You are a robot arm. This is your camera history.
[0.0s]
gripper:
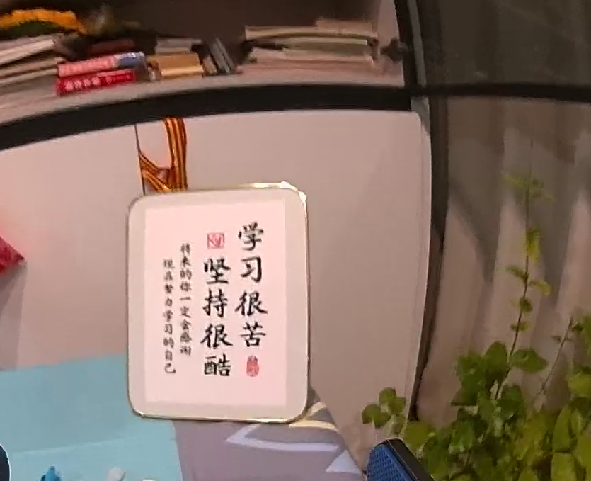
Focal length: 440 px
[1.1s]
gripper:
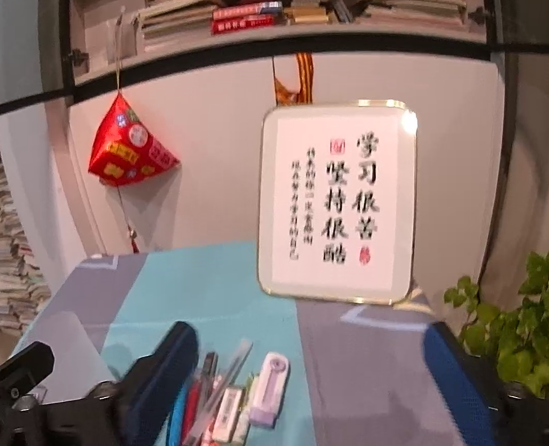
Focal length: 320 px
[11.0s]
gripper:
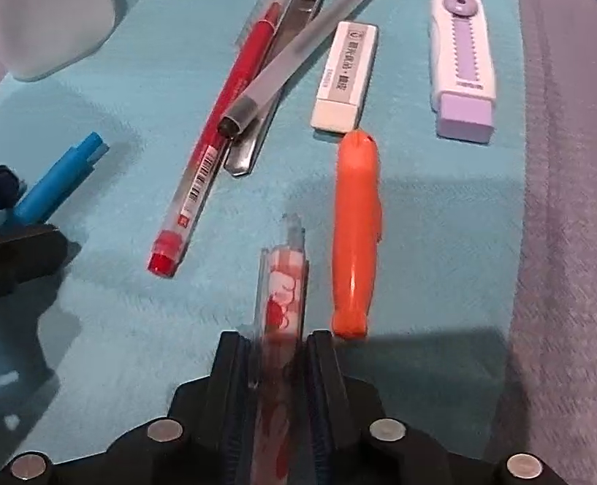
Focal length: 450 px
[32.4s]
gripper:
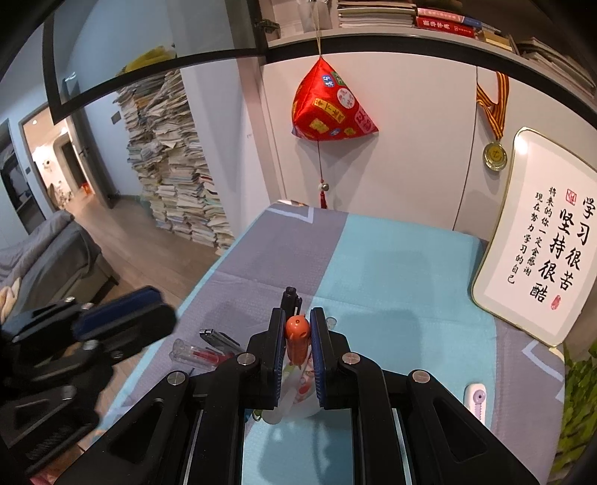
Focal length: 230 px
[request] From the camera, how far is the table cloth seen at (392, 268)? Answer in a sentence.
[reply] I'd say 30.5 centimetres.
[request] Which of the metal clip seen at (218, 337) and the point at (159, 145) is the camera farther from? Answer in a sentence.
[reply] The more distant is the point at (159, 145).
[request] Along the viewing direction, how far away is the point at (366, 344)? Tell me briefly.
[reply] Roughly 23.4 centimetres.
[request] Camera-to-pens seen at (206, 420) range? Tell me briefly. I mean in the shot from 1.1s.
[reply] Estimated at 23.1 centimetres.
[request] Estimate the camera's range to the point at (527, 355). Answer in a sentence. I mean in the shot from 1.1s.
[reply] That's 34.6 centimetres.
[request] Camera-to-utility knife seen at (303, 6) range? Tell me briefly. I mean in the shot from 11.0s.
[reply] 18.2 centimetres, roughly.
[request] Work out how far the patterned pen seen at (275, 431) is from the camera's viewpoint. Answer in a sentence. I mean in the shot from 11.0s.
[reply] Its depth is about 11.5 centimetres.
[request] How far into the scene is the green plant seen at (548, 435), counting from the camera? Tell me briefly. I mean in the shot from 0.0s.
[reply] Roughly 50.1 centimetres from the viewpoint.
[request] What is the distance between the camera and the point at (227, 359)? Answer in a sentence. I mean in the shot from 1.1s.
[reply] I'd say 31.2 centimetres.
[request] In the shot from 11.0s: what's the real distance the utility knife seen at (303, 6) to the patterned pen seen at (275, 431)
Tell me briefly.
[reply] Estimated: 17.0 centimetres.
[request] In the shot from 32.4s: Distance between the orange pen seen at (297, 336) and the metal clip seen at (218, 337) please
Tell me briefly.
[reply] 6.2 centimetres or so.
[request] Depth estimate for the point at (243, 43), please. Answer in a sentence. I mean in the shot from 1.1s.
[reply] I'd say 59.1 centimetres.
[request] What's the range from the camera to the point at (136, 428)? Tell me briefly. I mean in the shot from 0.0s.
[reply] Close to 39.6 centimetres.
